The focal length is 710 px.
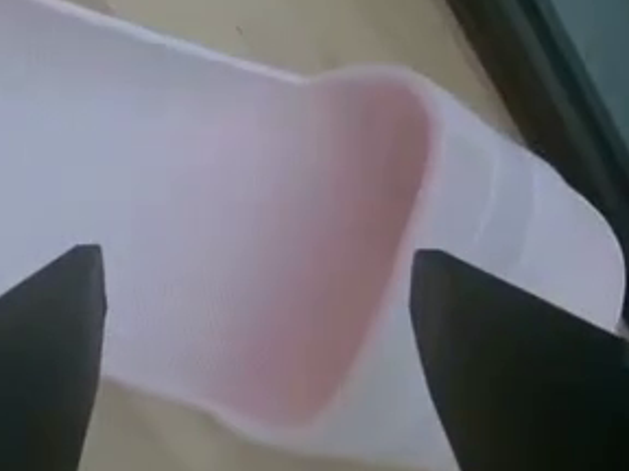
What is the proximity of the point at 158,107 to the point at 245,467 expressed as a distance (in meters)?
0.11

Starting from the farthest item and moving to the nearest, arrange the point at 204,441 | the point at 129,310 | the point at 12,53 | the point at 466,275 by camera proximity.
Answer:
the point at 204,441 → the point at 129,310 → the point at 12,53 → the point at 466,275

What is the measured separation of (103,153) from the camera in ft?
0.57

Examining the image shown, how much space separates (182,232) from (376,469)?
0.10m

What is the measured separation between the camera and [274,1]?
0.677ft

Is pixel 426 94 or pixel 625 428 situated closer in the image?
pixel 625 428

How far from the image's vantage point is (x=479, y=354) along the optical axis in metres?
0.09

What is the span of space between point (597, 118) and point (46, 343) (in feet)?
0.75

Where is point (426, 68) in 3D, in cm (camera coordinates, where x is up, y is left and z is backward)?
(5.4, -3.5, -23.6)

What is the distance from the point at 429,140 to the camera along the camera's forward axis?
0.17m

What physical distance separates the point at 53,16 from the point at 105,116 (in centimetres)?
2.8

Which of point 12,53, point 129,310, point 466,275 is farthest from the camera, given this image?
point 129,310

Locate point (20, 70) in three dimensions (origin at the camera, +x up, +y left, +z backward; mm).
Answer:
(39, 70, -158)

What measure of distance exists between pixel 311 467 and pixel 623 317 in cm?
13.8

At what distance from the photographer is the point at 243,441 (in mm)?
213

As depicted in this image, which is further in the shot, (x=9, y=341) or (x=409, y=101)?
(x=409, y=101)

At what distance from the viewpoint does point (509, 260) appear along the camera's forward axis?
0.19 m

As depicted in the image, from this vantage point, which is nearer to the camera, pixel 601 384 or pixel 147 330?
pixel 601 384

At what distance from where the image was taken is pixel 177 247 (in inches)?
7.38

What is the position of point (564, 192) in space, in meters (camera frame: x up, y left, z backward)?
(0.012, -0.068, -0.210)

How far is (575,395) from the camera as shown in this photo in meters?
0.08

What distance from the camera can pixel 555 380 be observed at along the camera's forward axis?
0.258ft

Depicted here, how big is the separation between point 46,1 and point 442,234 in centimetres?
10.7
